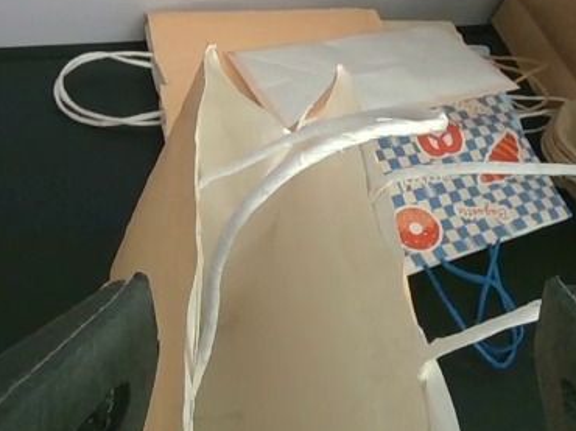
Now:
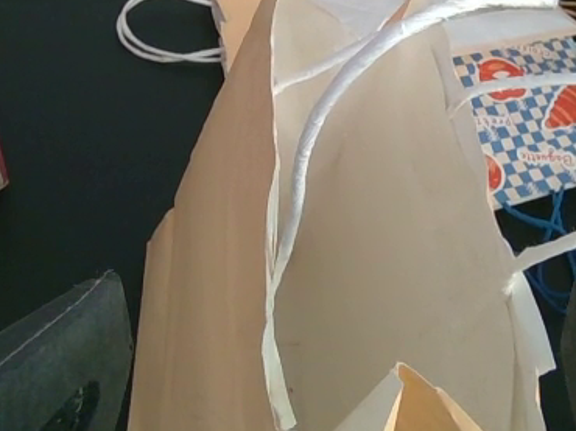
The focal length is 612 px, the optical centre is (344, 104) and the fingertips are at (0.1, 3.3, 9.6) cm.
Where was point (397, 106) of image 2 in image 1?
[324, 186]
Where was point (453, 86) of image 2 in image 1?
[375, 171]
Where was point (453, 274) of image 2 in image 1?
[376, 359]
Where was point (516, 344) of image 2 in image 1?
[430, 430]
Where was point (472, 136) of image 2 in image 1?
[392, 220]
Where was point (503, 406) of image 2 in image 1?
out of view
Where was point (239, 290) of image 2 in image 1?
[164, 389]
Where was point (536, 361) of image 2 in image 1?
out of view
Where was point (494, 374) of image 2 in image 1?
out of view
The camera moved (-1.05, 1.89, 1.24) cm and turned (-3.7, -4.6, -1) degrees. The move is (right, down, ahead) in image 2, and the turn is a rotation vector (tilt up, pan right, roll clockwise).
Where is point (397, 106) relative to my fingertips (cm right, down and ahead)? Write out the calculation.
In image 1: (324, 186)
Lens distortion: small
Corrected for the turn = (324, 186) rotated by (3.7, 4.6, 1) degrees = (372, 146)
Parallax in y = 146 − 106 = 40 px
Pixels from centre = 146 − 104 = 42 px
Depth = (focal length × move down − pixels from centre × move ahead) ÷ parallax = (612 × 1.89 − 42 × 1.24) ÷ 40 = (1156.68 − 52.08) ÷ 40 = 1104.6 ÷ 40 = 27.6 cm
Right of the camera = (x − centre x) × depth ÷ focal length = (397 − 344) × 27.6 ÷ 612 = 2.4 cm
Down from the camera = (y − centre y) × depth ÷ focal length = (106 − 104) × 27.6 ÷ 612 = 0.1 cm
From the fingertips = (right, down, depth) − fingertips = (2.4, 0.1, 27.6) − (0.1, 3.3, 9.6) = (2.3, -3.2, 18.0) cm
Is that point where the fingertips would close? no
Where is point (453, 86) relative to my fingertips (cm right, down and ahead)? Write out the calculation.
In image 1: (375, 171)
Lens distortion: small
Corrected for the turn = (375, 171) rotated by (3.7, 4.6, 1) degrees = (423, 133)
Parallax in y = 133 − 86 = 47 px
Pixels from centre = 133 − 104 = 29 px
Depth = (focal length × move down − pixels from centre × move ahead) ÷ parallax = (612 × 1.89 − 29 × 1.24) ÷ 47 = (1156.68 − 35.96) ÷ 47 = 1120.72 ÷ 47 = 23.8 cm
Right of the camera = (x − centre x) × depth ÷ focal length = (453 − 344) × 23.8 ÷ 612 = 4.2 cm
Down from the camera = (y − centre y) × depth ÷ focal length = (86 − 104) × 23.8 ÷ 612 = -0.7 cm
From the fingertips = (right, down, depth) − fingertips = (4.2, -0.7, 23.8) − (0.1, 3.3, 9.6) = (4.1, -4.0, 14.2) cm
Is that point where the fingertips would close? no
